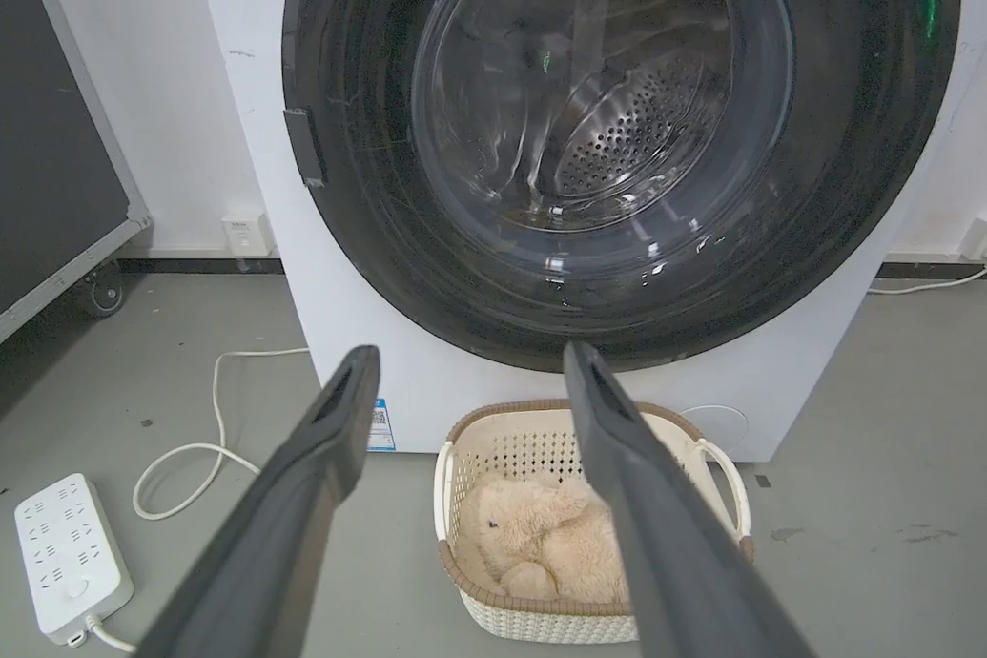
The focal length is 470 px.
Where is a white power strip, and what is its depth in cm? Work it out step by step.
Location: (78, 578)
Edge pixels: (27, 579), (121, 557)
Apparent size = √((121 - 27)² + (579 - 557)²) = 97 px
Physical size ≈ 11.6 cm
Distance = focal length · physical size / apparent size = 470 · 11.6 / 97 = 56.2 cm
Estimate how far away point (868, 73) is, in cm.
31.9
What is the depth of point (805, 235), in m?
0.389
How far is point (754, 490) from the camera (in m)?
0.651
